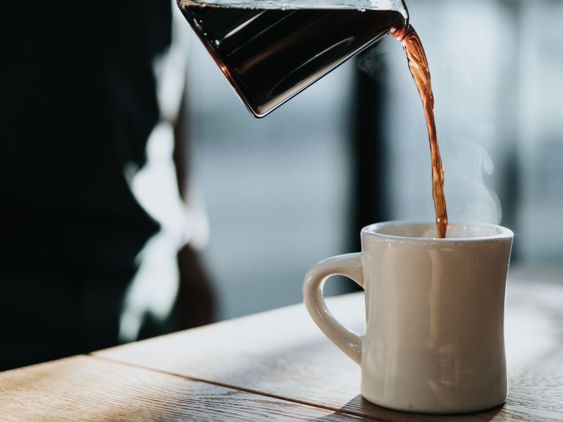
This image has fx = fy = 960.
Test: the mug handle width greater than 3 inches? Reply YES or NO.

NO.

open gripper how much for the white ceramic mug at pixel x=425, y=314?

3.7 inches.

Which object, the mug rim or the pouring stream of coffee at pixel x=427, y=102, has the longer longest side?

The pouring stream of coffee.

